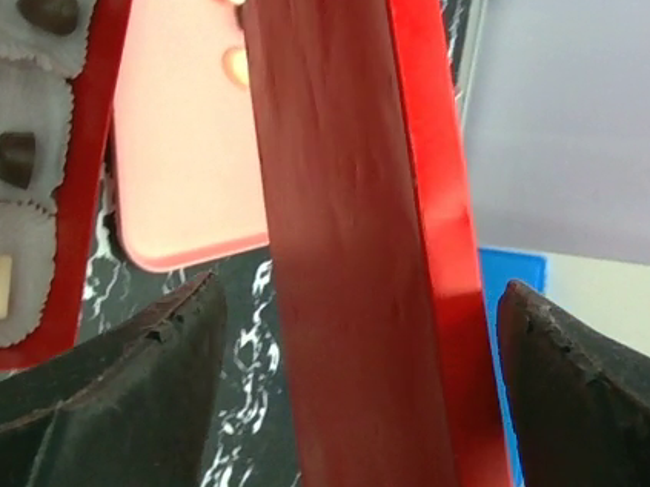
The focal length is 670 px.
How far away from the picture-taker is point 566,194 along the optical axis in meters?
0.73

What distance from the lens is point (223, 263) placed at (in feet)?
1.74

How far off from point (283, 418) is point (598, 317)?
30.3 cm

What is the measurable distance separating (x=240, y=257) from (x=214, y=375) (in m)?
0.40

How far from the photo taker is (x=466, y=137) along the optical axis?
818 millimetres

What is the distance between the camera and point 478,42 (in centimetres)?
79.5

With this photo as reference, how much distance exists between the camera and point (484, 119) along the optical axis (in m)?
0.81

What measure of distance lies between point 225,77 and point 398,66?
15.52 inches

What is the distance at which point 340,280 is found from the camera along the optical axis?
0.18 m

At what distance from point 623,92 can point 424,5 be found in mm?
659

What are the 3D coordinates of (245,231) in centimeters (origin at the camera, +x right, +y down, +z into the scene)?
(-6.3, -1.0, 53.8)

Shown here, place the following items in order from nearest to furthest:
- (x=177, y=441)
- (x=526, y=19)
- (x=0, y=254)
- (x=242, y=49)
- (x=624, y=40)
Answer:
1. (x=177, y=441)
2. (x=0, y=254)
3. (x=242, y=49)
4. (x=624, y=40)
5. (x=526, y=19)

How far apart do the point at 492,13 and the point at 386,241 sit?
0.76m

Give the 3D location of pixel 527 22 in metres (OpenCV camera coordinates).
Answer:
(0.248, -0.270, 0.783)

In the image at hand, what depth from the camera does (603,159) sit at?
0.70m

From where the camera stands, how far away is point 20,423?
71mm

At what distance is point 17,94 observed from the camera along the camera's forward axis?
37.9 centimetres

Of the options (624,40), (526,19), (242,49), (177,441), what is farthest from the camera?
(526,19)

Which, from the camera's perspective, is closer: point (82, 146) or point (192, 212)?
point (82, 146)

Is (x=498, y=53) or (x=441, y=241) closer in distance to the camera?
(x=441, y=241)

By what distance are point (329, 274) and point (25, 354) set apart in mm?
271

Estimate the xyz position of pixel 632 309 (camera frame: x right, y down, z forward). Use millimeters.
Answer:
(278, 60, 583)

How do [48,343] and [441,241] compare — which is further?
[48,343]
